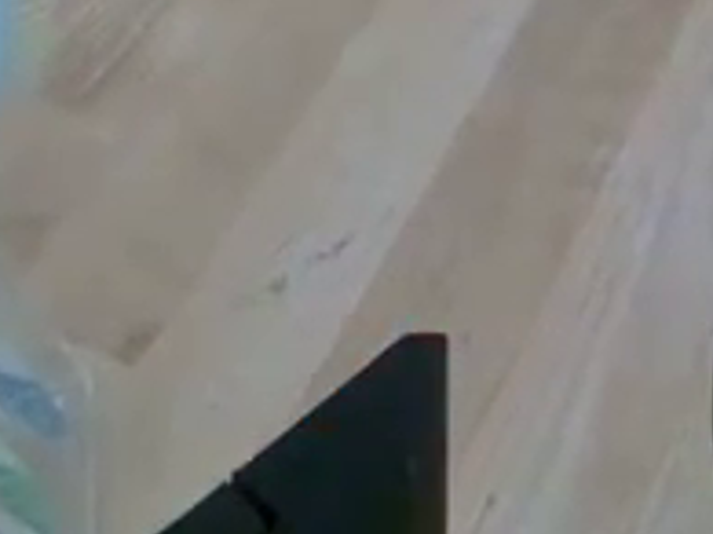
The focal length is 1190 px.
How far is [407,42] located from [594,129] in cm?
6.8

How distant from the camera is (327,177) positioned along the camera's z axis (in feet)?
1.18

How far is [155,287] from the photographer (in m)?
0.35

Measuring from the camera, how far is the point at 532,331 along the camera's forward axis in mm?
326

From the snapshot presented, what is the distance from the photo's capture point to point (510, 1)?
38.0cm

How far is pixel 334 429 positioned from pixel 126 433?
0.25 meters

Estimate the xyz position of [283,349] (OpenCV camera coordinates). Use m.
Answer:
(-0.019, 0.022, 0.334)

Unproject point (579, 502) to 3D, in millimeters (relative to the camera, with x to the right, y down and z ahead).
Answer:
(57, 60, 303)

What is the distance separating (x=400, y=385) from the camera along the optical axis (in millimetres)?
94

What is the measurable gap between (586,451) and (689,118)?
10.9cm

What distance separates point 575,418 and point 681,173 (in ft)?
0.27

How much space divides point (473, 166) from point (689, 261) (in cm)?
7.0

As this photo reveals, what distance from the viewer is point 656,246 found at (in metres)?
0.33

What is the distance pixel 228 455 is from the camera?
322 mm

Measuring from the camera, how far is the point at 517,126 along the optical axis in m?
0.36

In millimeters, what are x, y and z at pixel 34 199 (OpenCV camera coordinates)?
(-96, -21, 369)

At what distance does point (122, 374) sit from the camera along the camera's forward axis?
0.34 m

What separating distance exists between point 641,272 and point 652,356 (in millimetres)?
25
